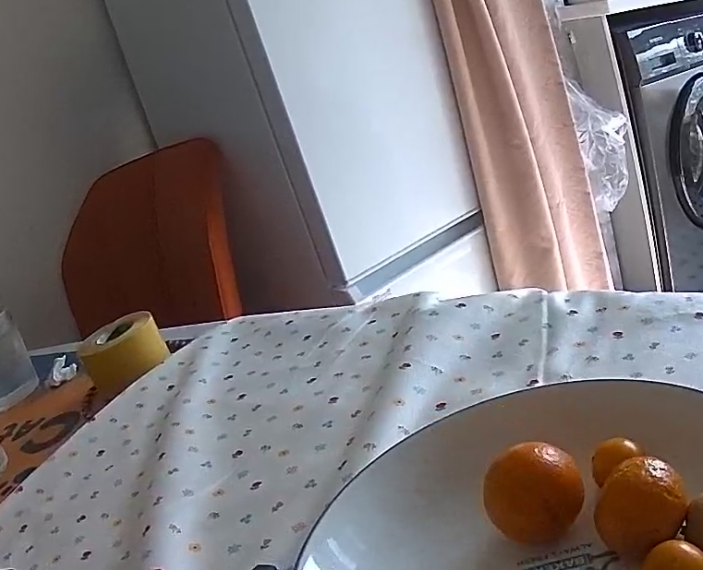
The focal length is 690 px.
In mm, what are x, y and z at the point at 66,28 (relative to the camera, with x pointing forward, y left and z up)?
(1315, 607, 568)

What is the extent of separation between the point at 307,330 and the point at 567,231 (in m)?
0.870

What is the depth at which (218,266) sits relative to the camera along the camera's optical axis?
1133 mm

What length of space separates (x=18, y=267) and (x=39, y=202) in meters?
0.138

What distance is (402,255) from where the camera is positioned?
1177 millimetres

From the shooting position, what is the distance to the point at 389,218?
1159 millimetres

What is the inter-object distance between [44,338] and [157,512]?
1120 millimetres

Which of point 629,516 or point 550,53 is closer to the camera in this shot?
point 629,516

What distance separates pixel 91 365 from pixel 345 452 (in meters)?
0.317

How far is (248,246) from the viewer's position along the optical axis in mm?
1271

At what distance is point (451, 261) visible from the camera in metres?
1.237

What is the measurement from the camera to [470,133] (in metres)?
1.227

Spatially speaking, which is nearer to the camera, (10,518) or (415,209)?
(10,518)

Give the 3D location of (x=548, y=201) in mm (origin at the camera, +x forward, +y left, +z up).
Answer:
(1260, -364, 165)

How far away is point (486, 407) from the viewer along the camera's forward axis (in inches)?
12.57

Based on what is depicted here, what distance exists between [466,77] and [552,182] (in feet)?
0.860

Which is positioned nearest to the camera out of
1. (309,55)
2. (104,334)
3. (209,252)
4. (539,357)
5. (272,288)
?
(539,357)

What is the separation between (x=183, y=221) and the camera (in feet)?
3.906

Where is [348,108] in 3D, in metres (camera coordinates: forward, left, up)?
(1.096, 0.008, 0.288)

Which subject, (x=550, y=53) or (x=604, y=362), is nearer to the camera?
(x=604, y=362)

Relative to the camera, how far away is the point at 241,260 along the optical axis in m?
1.304

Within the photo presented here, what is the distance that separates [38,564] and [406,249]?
883 millimetres

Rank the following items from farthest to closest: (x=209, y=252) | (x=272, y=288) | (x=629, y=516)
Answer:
(x=272, y=288), (x=209, y=252), (x=629, y=516)
